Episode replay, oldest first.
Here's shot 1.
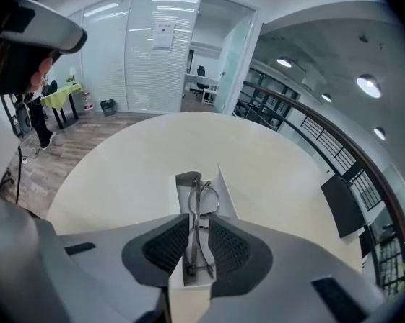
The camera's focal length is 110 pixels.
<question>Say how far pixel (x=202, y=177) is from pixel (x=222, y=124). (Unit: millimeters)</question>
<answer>roughly 285 millimeters</answer>
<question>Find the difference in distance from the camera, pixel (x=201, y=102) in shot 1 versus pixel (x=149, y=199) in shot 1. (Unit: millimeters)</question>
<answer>Just about 2849 millimeters.</answer>
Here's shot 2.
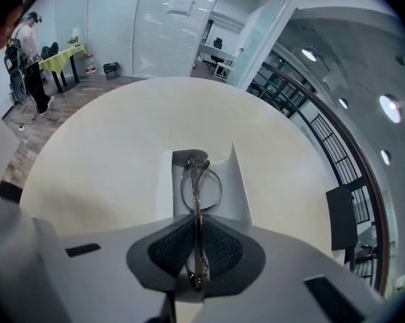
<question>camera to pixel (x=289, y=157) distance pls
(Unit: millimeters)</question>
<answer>It's roughly 243 millimeters from the lens.</answer>
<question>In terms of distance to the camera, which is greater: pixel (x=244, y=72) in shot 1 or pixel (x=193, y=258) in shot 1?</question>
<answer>Pixel (x=244, y=72) in shot 1, by depth.</answer>
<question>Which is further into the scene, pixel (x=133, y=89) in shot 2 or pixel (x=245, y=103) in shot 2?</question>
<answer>Pixel (x=245, y=103) in shot 2.</answer>
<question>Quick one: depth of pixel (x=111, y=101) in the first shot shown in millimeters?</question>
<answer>Roughly 1584 millimeters.</answer>
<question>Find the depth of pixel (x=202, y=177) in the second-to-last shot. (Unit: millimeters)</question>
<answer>200 millimeters or so.</answer>
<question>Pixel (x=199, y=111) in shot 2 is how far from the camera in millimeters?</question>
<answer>Around 215 millimeters.</answer>
